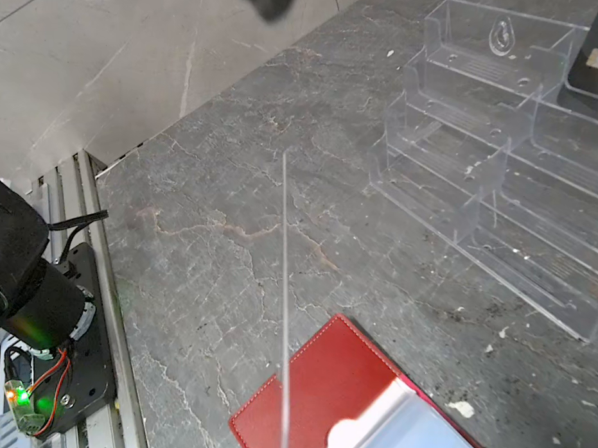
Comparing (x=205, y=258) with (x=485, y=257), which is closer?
(x=485, y=257)

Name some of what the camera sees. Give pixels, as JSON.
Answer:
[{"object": "clear acrylic rack", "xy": [521, 201]}]

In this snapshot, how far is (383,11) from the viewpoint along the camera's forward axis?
0.573 meters

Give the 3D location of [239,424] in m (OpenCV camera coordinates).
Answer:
(-0.040, 0.126, 0.279)

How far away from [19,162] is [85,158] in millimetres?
93

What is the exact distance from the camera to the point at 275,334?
31.9 cm

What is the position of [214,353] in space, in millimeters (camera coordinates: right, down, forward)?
(-67, 96, 328)

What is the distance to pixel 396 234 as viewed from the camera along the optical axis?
0.341 metres

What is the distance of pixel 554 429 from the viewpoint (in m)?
0.227

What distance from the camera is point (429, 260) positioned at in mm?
316

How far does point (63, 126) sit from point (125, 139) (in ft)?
0.279

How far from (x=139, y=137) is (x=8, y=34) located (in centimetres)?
19.9

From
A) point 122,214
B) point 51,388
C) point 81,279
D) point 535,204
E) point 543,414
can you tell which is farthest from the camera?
point 122,214

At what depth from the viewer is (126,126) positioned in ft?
2.131

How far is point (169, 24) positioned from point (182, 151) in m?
0.194

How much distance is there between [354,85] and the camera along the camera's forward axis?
0.491 metres

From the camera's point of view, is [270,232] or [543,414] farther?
[270,232]

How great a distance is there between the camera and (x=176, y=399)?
0.314 m
